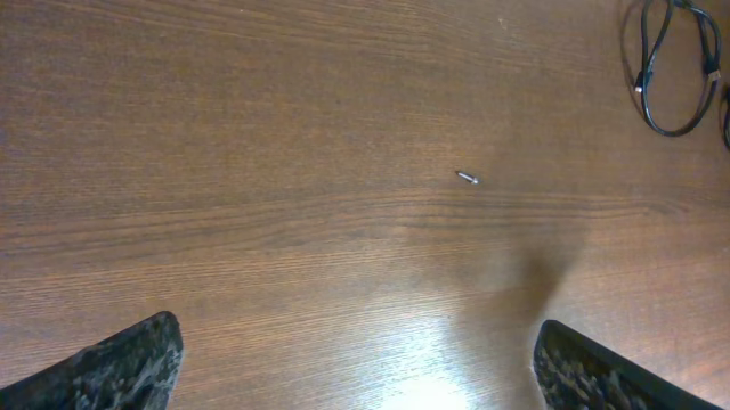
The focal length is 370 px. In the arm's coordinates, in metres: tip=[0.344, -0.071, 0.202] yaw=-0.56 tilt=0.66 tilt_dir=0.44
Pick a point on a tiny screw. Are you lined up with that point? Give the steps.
Tiny screw: pixel (464, 175)
Going straight down, the gripper lands at: (260, 268)
Error right in the image ≈ 0.197 m
Error up in the image ≈ 0.088 m
Image right, in the arm's axes = (cos(yaw), sin(yaw)) = (cos(-0.56), sin(-0.56)) = (0.847, -0.531)
Image up, in the arm's axes = (-sin(yaw), cos(yaw)) = (0.531, 0.847)
Move = error right × image right + error up × image up = 0.197 × (0.847, -0.531) + 0.088 × (0.531, 0.847) = (0.214, -0.030) m
Goal = tip + move = (0.344, -0.071) + (0.214, -0.030) = (0.558, -0.101) m
Distance to move = √(0.214² + (-0.030)²) = 0.216 m
Lined up (within 0.02 m)? 0.216 ≥ 0.02, so no
